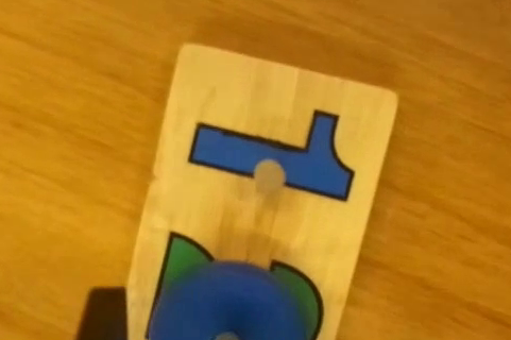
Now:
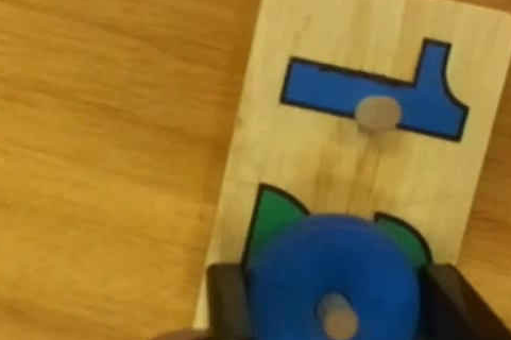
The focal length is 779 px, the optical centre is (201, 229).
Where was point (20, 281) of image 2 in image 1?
[6, 286]
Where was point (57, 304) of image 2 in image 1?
[36, 311]
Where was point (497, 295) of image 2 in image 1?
out of view
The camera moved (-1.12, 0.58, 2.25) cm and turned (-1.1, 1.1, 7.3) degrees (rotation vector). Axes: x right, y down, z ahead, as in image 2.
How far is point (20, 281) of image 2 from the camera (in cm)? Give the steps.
Match in image 1: (6, 286)
Lens distortion: small
Without the rotation = (6, 286) rotated by (1.1, -1.1, -7.3) degrees = (-2, 297)
Disparity in x = -2 - 20 = -22 px
Pixels from centre = -2 - 201 = -203 px
Depth = (focal length * move right - pixels from centre * move ahead) / disparity = (779 * (-1.12) - (-203) * 2.25) / (-22) = (-872.48 - (-456.75)) / (-22) = -415.73 / (-22) = 18.9 cm
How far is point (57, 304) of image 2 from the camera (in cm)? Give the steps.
Match in image 1: (36, 311)
Lens distortion: small
Without the rotation = (36, 311) rotated by (1.1, -1.1, -7.3) degrees = (32, 318)
Disparity in x = 32 - 57 = -25 px
Pixels from centre = 32 - 201 = -169 px
Depth = (focal length * move right - pixels from centre * move ahead) / disparity = (779 * (-1.12) - (-169) * 2.25) / (-25) = (-872.48 - (-380.25)) / (-25) = -492.23 / (-25) = 19.7 cm
